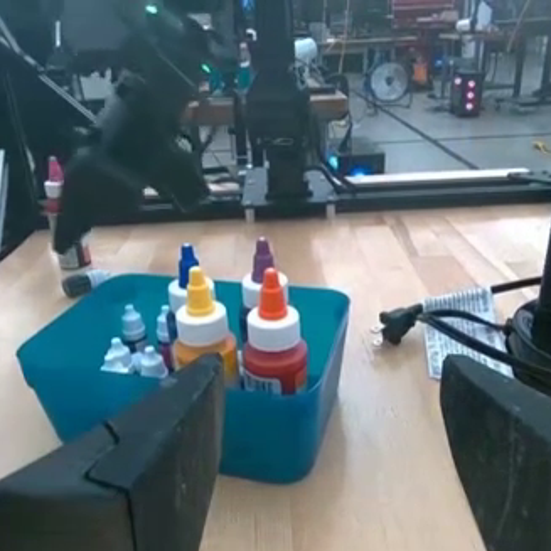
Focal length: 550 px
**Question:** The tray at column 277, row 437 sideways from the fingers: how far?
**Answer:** Left 1.4cm

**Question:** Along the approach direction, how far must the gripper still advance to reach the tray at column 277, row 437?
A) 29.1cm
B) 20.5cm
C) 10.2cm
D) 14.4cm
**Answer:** D

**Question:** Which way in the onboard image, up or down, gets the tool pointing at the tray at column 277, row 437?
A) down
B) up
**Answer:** A

